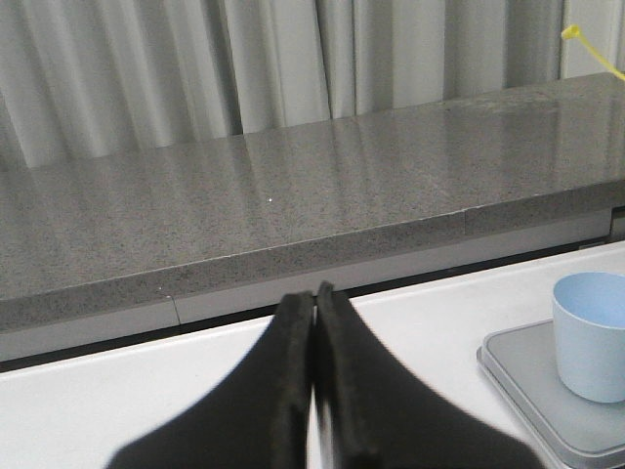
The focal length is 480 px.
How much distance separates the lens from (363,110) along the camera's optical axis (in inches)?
46.87

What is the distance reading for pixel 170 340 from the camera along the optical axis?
1.931 feet

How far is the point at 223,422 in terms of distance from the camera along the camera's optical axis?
0.215 feet

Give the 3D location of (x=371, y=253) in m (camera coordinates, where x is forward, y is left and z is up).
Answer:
(0.601, -0.073, -0.051)

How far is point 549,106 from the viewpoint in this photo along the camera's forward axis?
1003 mm

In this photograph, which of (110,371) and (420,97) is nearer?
(110,371)

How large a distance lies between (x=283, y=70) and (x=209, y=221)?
1.864 feet

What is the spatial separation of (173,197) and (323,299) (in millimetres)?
713

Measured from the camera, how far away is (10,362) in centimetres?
57.9

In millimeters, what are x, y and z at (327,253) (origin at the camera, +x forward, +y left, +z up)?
(590, -18, -50)

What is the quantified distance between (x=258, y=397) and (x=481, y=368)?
1.452ft

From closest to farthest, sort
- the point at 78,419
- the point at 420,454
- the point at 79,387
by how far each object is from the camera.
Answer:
the point at 420,454 → the point at 78,419 → the point at 79,387

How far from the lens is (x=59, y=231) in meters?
0.713

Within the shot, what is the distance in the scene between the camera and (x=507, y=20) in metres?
1.158

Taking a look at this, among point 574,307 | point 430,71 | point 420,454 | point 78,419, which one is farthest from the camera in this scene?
point 430,71

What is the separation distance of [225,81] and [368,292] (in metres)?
0.693

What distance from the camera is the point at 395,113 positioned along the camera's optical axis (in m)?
1.142

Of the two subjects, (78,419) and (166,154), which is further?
(166,154)

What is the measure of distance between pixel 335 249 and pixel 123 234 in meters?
0.302

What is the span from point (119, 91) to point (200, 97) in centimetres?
18.0

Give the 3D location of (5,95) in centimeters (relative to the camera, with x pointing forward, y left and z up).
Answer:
(101.5, 64.7, 24.7)

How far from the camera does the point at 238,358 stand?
54.1cm

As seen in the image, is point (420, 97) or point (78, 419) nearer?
point (78, 419)
